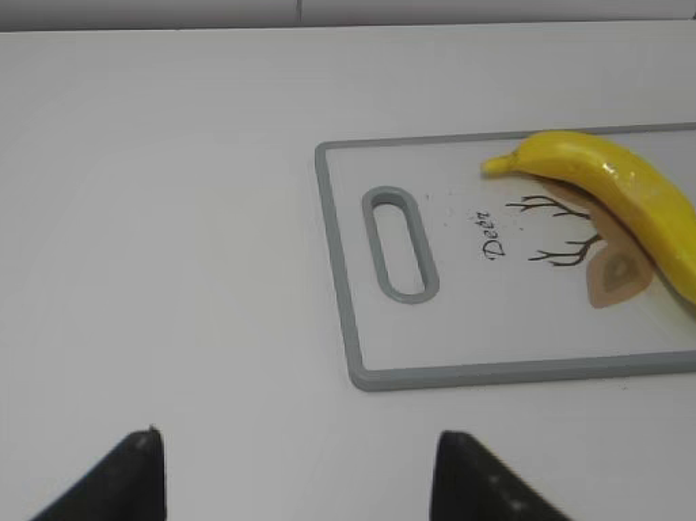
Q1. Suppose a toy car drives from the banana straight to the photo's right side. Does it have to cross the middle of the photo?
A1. no

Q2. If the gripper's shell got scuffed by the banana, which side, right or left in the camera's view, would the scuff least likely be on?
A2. left

